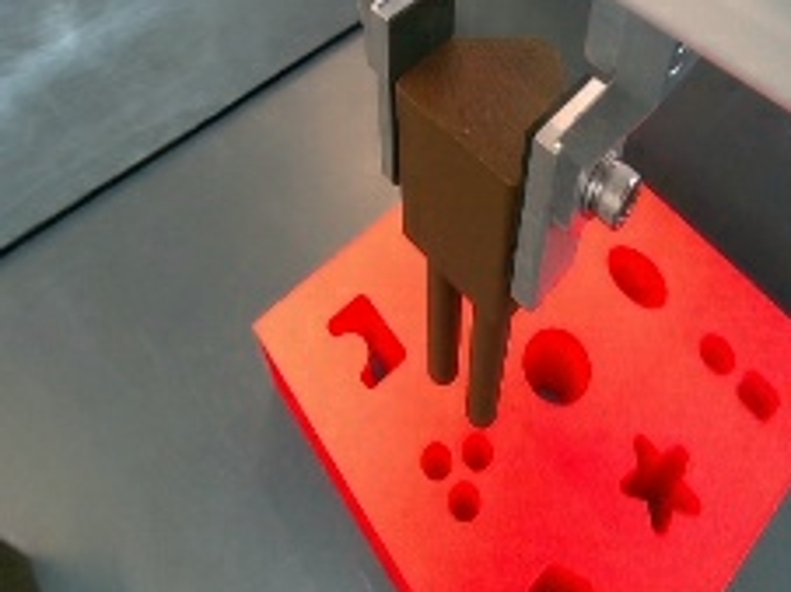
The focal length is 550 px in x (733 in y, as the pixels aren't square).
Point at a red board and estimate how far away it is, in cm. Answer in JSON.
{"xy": [659, 411], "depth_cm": 27.7}
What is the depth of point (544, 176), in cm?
10.7
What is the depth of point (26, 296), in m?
0.365
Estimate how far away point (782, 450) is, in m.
0.268
